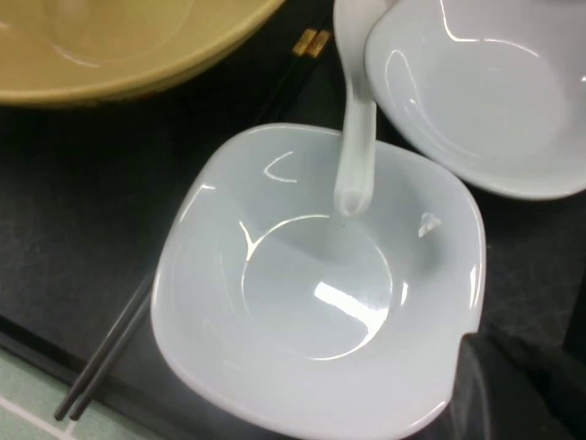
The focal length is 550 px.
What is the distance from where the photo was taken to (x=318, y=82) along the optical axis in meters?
0.294

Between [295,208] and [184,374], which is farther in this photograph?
[295,208]

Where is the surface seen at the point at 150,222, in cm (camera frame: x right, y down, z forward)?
(-6.8, 0.1, 26.4)

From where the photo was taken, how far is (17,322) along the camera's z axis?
246mm

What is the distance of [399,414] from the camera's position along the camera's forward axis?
0.202m

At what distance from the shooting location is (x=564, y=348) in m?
0.243

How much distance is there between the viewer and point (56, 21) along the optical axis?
12.08 inches

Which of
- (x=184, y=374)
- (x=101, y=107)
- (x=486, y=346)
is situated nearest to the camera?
(x=486, y=346)

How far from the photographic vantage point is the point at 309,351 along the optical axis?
237 millimetres

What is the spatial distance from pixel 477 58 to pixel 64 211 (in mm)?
222

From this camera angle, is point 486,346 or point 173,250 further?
point 173,250

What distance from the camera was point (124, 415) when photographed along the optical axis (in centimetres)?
23.3

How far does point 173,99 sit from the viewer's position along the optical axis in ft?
0.951

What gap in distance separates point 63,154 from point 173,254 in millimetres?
96

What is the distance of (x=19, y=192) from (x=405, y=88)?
19.3 cm

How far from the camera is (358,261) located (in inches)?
9.91

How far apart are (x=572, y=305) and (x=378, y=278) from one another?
0.291 feet

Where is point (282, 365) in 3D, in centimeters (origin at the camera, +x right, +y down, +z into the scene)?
(-0.4, 6.1, 23.1)

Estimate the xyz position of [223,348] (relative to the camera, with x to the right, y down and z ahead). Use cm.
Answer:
(-2.8, 5.2, 22.3)

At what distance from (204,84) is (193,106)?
0.048 feet

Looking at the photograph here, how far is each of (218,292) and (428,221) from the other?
0.309ft

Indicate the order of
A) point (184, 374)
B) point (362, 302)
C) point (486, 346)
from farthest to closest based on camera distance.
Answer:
point (362, 302) → point (184, 374) → point (486, 346)

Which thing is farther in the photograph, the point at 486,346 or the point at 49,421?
the point at 49,421
